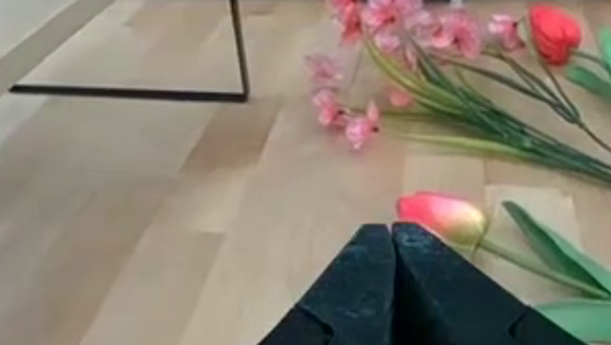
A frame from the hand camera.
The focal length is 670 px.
1. Depth comparison between pixel (556,85) and pixel (267,218): which is farther?
pixel (556,85)
2. Quick one: depth of pixel (605,72)?
48.3 cm
3. Now determine: pixel (497,91) or pixel (56,327), which is farther from the camera?
pixel (497,91)
4. Say the depth of pixel (214,134).
45.9 cm
5. Give the depth of pixel (507,93) relative to the camera.
46.8 cm
